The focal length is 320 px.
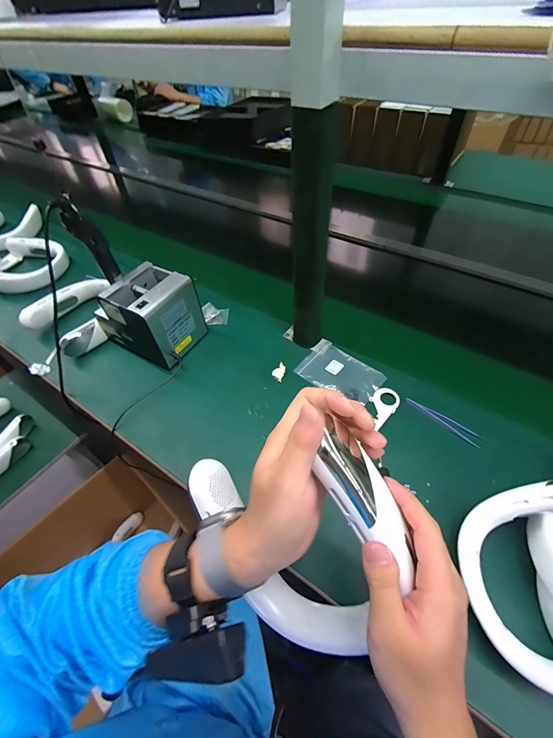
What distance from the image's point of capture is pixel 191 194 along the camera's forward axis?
2.215m

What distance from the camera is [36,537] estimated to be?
834 millimetres

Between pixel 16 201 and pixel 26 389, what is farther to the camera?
pixel 16 201

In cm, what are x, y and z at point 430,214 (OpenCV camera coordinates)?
(62.1, -62.1, 127.2)

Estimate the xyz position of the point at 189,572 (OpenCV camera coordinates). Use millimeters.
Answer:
(-67, 156, 243)

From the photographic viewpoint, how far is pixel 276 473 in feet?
0.706

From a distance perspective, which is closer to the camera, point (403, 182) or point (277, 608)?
point (277, 608)

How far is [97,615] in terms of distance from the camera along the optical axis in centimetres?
25.0

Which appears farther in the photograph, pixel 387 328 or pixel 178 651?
pixel 387 328

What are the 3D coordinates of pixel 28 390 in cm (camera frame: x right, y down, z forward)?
(-78.6, 6.7, 100.3)

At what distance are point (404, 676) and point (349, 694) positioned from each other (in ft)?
1.415

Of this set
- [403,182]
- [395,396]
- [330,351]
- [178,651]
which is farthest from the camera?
[403,182]

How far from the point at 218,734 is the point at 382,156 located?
1.627m

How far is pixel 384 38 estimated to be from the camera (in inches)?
12.52

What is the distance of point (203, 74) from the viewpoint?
0.462 m

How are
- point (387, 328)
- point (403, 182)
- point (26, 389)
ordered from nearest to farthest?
point (387, 328) < point (26, 389) < point (403, 182)

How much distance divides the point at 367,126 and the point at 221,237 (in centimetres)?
154.4

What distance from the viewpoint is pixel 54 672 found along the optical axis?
9.74 inches

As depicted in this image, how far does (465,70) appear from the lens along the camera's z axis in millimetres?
318

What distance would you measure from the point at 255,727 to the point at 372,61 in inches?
31.62

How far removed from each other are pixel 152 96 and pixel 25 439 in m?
2.128

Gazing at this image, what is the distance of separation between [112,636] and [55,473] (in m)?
1.103

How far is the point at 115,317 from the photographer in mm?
595
